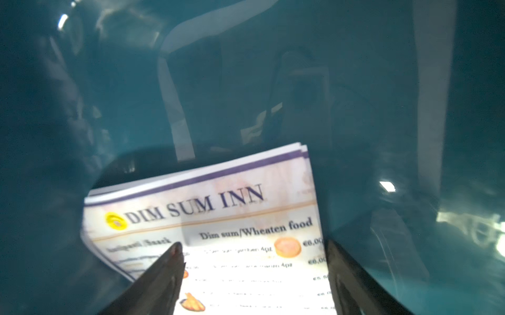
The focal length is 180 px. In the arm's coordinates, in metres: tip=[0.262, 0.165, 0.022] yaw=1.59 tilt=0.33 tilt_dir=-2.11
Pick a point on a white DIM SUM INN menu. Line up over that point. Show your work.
White DIM SUM INN menu: pixel (239, 211)
Where the gripper would land: (256, 249)
Gap right in the image ≈ -0.009 m
Gap up in the image ≈ 0.022 m
Image right, in the arm's axes = (cos(yaw), sin(yaw)) = (cos(1.59), sin(1.59)) = (-0.019, 1.000)
Image up, in the arm's axes = (-sin(yaw), cos(yaw)) = (-1.000, -0.019)
Move = gap right × image right + gap up × image up = -0.009 × (-0.019, 1.000) + 0.022 × (-1.000, -0.019) = (-0.022, -0.009) m
New position = tip + move = (0.262, 0.165) + (-0.022, -0.009) = (0.240, 0.156) m
Distance to move = √((-0.022)² + (-0.009)²) = 0.024 m
Lined up before the move (within 0.02 m)? 0.024 ≥ 0.02, so no
